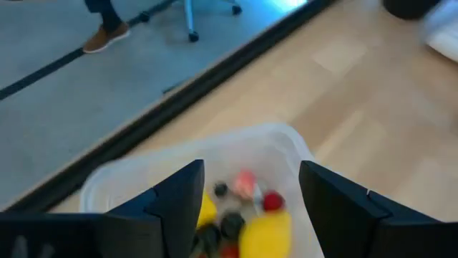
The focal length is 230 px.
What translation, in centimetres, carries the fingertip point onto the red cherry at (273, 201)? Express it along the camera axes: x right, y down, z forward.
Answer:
(3.3, 5.4, 13.0)
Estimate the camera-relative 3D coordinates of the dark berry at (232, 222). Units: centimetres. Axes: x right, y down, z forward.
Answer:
(0.2, 8.5, 21.5)
